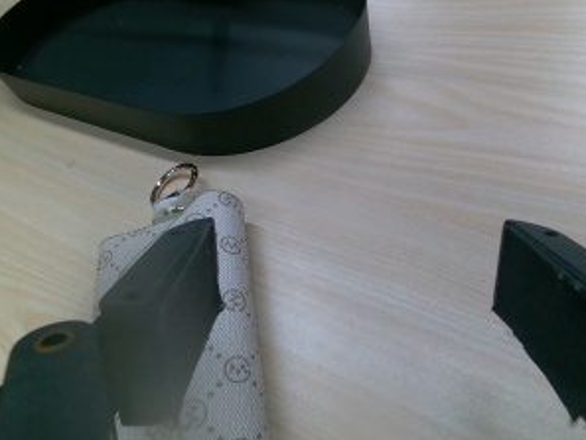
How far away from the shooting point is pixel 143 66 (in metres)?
0.30

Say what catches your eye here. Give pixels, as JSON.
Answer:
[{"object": "ring", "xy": [170, 180]}]

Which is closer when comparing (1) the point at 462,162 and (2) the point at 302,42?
(1) the point at 462,162

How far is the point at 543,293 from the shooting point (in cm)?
7.6

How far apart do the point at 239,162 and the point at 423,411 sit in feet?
0.47

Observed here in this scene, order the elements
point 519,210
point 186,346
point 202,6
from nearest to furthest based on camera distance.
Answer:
point 186,346, point 519,210, point 202,6

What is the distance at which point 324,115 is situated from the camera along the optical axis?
224 mm

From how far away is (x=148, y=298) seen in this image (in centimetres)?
6.8

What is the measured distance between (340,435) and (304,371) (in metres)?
0.02

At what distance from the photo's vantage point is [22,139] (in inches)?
11.34

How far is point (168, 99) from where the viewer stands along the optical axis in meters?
0.27

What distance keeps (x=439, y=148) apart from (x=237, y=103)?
0.390ft

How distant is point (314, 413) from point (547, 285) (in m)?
0.10

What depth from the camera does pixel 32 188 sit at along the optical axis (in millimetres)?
255

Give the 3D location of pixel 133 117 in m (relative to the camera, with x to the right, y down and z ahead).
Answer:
(-0.085, -0.055, 0.235)

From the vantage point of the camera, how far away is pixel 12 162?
27.5 cm

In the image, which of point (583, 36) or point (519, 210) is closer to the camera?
point (519, 210)

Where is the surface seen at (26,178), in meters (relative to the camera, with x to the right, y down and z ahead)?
(-0.156, -0.025, 0.261)
